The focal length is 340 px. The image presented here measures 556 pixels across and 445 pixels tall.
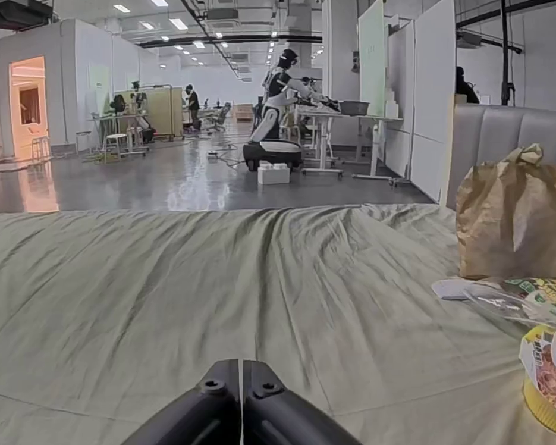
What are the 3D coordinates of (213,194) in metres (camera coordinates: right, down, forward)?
(-0.630, -0.273, 3.271)

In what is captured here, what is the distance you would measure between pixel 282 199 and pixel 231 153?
2.456 metres

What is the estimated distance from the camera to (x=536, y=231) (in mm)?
515

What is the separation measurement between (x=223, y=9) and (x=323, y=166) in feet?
16.245

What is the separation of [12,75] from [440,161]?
8007 mm

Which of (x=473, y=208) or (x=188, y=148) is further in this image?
(x=188, y=148)

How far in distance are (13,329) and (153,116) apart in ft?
22.932

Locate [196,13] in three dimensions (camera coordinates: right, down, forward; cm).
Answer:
(-172.4, -467.6, 646.5)

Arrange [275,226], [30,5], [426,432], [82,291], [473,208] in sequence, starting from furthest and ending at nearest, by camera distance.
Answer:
[30,5]
[275,226]
[473,208]
[82,291]
[426,432]

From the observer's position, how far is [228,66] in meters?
6.710

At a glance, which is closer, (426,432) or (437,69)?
(426,432)

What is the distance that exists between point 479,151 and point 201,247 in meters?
0.821

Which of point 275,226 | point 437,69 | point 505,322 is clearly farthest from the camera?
point 437,69

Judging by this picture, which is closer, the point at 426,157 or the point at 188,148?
the point at 426,157

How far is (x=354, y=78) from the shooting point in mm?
5401

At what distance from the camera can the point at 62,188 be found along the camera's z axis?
144.77 inches

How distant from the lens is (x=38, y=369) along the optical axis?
34.6cm

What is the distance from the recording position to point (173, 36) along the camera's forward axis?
6.654 metres

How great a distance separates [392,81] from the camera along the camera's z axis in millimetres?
3803

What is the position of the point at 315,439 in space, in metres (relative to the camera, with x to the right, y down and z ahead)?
(0.009, 0.047, 0.064)

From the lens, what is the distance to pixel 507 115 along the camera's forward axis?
745mm

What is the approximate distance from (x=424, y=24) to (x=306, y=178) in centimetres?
211.8

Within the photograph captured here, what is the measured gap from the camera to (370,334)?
1.561 feet
